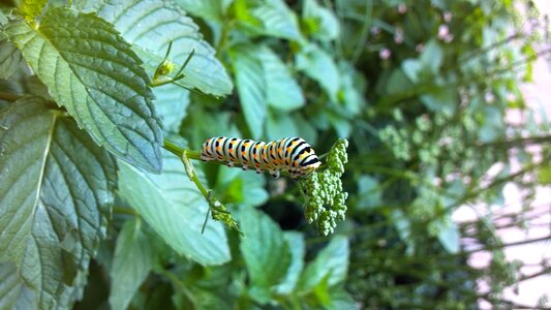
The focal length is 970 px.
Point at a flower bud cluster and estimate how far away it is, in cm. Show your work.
Position in the image: (328, 191)
Edge pixels: (319, 234), (339, 140)
Span in the image = sqrt((339 - 319)^2 + (234 - 140)^2) = 96 px
True span: about 3.0 cm
Distance = focal length * true span / span in the image = 970 * 3.0 / 96 = 30.3 cm
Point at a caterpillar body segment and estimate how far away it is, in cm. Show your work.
Position in the image: (263, 155)
Edge pixels: (202, 149), (320, 162)
Span in the image = sqrt((320 - 202)^2 + (162 - 149)^2) = 119 px
True span: about 3.7 cm
Distance = focal length * true span / span in the image = 970 * 3.7 / 119 = 30.2 cm
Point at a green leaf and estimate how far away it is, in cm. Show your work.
Position in the image: (95, 81)
Edge pixels: (41, 19), (159, 169)
Span in the image = sqrt((159 - 41)^2 + (169 - 19)^2) = 191 px
True span: about 6.5 cm
Distance = focal length * true span / span in the image = 970 * 6.5 / 191 = 33.0 cm
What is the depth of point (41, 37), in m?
0.341
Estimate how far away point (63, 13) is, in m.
0.345
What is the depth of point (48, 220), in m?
0.344
